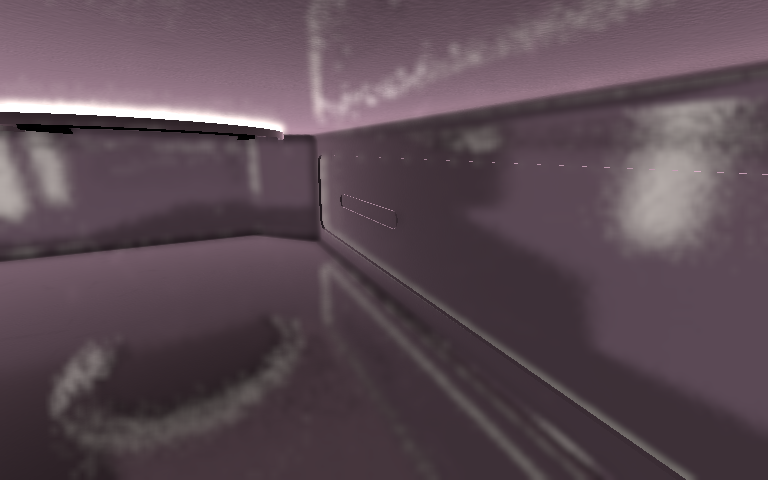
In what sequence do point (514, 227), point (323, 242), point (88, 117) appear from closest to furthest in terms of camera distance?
1. point (514, 227)
2. point (88, 117)
3. point (323, 242)

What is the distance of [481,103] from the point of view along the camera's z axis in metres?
0.072

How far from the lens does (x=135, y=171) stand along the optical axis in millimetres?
204

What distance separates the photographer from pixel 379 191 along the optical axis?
138 mm

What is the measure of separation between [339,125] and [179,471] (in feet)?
0.425

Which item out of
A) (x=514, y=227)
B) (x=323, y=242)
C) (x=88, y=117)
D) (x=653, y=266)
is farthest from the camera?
(x=323, y=242)

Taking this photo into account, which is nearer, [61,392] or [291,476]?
[291,476]

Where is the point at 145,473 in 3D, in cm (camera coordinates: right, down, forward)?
(-5.2, 5.1, 6.5)

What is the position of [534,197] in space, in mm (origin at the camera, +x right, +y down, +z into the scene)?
(36, -10, 71)

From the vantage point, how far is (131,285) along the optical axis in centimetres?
15.3

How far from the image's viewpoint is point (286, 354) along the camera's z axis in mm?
103

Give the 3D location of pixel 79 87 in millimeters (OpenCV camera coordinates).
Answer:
(-64, -32, 62)

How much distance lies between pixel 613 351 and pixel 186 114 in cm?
14.3

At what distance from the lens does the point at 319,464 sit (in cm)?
6.7

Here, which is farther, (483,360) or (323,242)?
(323,242)

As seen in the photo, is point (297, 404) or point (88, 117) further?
point (88, 117)

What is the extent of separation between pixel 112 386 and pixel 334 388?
0.216 ft

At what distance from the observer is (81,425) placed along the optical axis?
0.076 meters

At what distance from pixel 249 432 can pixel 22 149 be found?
0.232 metres

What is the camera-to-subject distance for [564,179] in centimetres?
6.4

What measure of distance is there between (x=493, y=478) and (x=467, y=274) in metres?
0.050

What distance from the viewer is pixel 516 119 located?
0.236 ft

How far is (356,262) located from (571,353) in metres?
0.122
